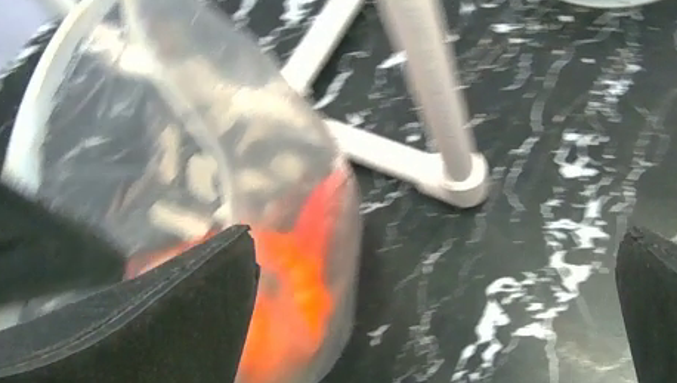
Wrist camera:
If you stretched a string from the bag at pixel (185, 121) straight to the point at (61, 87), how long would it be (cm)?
4.8 centimetres
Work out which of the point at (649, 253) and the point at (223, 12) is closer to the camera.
the point at (649, 253)
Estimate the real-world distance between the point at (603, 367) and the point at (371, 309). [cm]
17.3 centimetres
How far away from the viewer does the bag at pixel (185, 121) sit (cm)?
28.5 centimetres
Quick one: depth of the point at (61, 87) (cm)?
26.2 centimetres
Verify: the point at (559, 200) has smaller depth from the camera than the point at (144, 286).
no
